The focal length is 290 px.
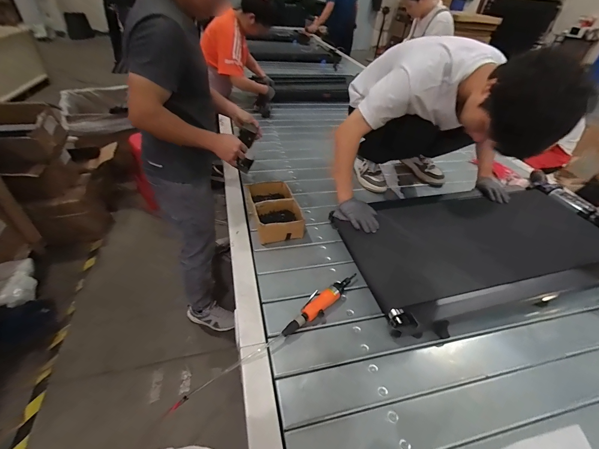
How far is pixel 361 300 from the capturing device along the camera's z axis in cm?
83.7

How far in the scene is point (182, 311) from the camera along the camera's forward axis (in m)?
1.532

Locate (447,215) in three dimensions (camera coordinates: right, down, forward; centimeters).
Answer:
(57.1, -3.4, 111.5)

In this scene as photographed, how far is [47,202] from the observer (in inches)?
64.91

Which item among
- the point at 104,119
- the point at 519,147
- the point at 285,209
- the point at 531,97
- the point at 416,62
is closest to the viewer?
the point at 531,97

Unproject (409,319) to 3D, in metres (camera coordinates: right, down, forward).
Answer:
(0.278, 0.241, 0.728)

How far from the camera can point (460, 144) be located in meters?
1.171

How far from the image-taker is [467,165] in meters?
1.506

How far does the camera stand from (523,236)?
3.438 feet

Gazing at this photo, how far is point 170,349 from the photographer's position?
145.7 centimetres

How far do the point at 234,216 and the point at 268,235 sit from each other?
0.712 ft

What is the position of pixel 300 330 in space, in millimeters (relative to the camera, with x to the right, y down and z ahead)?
(3, 269, 732)

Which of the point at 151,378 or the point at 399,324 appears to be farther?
the point at 151,378

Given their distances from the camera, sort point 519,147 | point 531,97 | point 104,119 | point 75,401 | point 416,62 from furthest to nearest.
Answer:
1. point 104,119
2. point 75,401
3. point 416,62
4. point 519,147
5. point 531,97

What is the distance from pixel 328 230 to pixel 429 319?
44.8 centimetres

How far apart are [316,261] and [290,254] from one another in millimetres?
91

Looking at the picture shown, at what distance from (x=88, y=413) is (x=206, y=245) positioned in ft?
2.882

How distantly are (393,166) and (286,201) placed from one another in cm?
75.6

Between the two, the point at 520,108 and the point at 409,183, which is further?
the point at 409,183

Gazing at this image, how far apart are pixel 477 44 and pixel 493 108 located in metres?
0.253

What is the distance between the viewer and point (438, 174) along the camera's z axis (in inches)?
55.50

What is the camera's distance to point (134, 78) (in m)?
0.763
